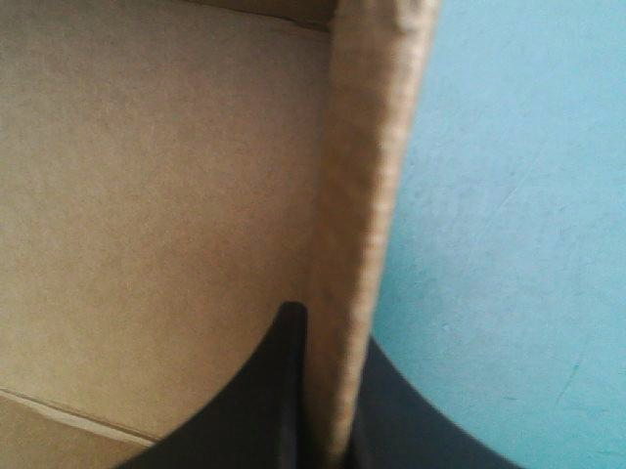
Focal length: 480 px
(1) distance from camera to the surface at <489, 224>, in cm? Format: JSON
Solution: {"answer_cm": 26.3}
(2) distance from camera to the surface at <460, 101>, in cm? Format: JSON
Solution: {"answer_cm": 27.0}
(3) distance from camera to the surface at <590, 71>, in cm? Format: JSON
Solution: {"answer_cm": 26.4}
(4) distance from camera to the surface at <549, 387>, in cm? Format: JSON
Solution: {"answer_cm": 25.5}
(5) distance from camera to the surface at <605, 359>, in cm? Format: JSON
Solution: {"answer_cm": 25.3}
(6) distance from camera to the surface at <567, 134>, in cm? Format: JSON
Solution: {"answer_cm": 26.2}
